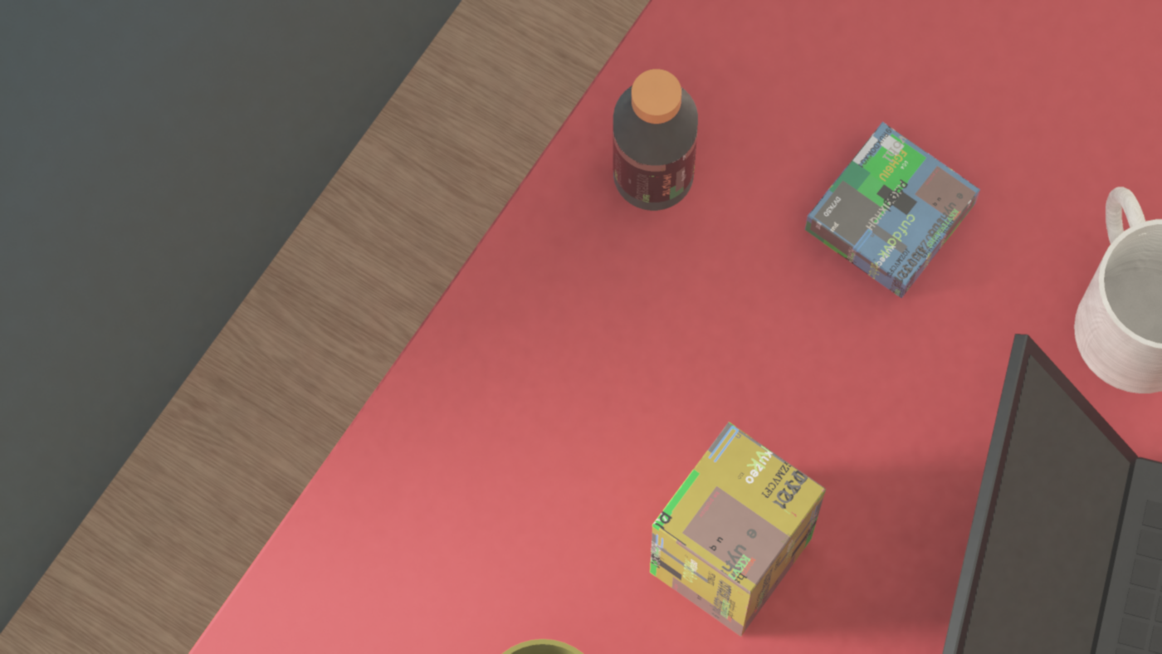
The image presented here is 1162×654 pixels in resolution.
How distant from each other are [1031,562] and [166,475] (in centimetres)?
114.6

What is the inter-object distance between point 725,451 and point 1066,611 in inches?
8.90

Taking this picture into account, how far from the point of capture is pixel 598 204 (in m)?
1.747

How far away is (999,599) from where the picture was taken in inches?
59.63

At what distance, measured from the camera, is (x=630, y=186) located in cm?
171.7

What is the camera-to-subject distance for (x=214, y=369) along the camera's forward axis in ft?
8.305

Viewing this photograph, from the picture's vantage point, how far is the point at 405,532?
5.516 ft

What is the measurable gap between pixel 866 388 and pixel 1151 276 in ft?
0.646

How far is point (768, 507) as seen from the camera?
5.109 feet

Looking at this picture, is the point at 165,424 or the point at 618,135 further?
the point at 165,424

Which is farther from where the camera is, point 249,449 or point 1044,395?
point 249,449

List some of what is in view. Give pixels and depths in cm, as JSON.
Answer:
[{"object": "mug", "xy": [1128, 300], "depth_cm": 171.9}]

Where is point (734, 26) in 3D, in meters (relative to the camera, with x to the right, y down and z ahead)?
(0.101, -0.198, 1.785)

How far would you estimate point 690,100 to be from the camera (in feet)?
5.457

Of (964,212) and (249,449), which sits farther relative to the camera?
(249,449)

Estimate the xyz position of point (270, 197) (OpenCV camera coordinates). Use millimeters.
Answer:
(-281, -117, 2456)

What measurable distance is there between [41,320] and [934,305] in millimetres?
760

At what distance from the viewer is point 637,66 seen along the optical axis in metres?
1.777
